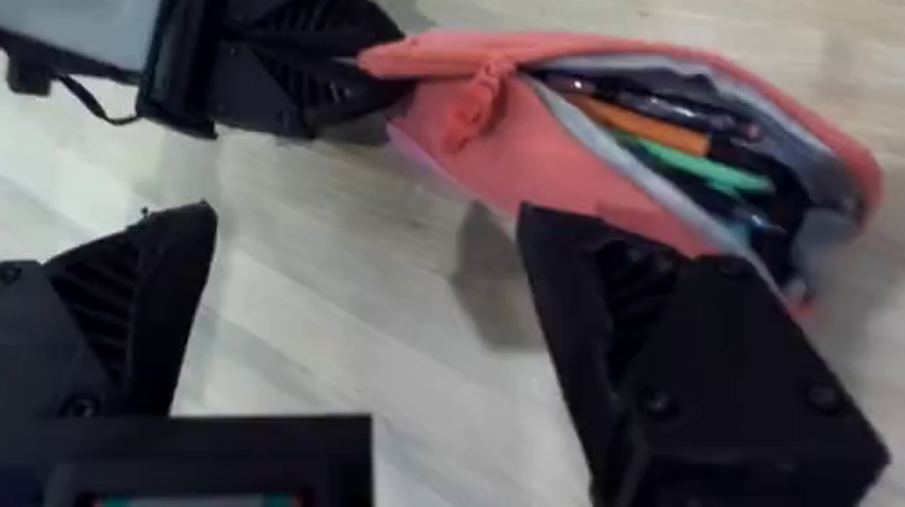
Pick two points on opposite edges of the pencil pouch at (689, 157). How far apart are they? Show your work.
Physical span ≈ 21.3 cm
Edge pixels: (359, 57), (870, 213)
Apparent span = sqrt((870 - 359)^2 + (213 - 57)^2) = 534 px
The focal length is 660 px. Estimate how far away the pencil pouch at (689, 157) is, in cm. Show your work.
Distance = focal length * physical span / apparent span = 660 * 21.3 / 534 = 26.3 cm
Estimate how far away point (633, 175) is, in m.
0.26
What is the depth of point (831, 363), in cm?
29.0
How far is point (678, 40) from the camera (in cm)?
32.7
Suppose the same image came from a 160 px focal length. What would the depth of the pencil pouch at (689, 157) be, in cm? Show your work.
Distance = focal length * physical span / apparent span = 160 * 21.3 / 534 = 6.4 cm
